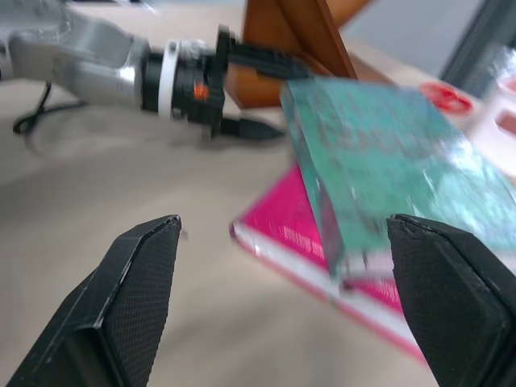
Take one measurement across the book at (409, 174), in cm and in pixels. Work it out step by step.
True size ~ 15.7 cm
Opposite edges: (303, 179), (499, 171)
Size in the image = sqrt((499 - 303)**2 + (179 - 171)**2) = 196 px
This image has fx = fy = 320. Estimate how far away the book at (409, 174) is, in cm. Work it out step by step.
Distance from the camera = focal length * true size / size in the image = 320 * 15.7 / 196 = 25.6 cm
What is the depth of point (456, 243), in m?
0.072
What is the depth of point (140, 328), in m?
0.070
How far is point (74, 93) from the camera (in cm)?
24.6
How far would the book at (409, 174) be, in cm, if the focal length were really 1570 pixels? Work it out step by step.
Distance from the camera = focal length * true size / size in the image = 1570 * 15.7 / 196 = 125.8 cm
